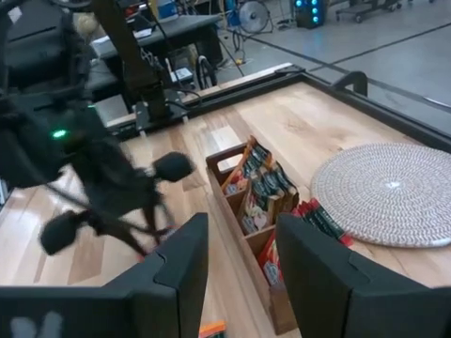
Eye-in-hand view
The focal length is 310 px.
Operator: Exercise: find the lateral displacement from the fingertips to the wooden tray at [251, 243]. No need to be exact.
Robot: right 3 centimetres
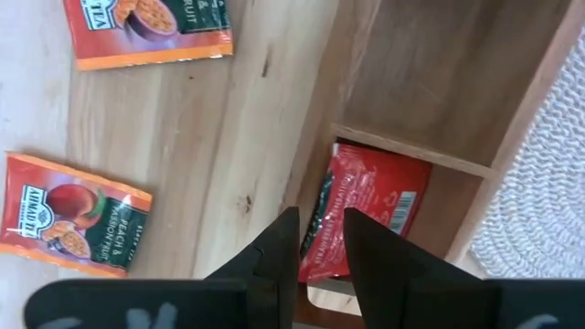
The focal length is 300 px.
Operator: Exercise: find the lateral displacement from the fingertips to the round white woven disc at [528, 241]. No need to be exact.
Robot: right 13 centimetres
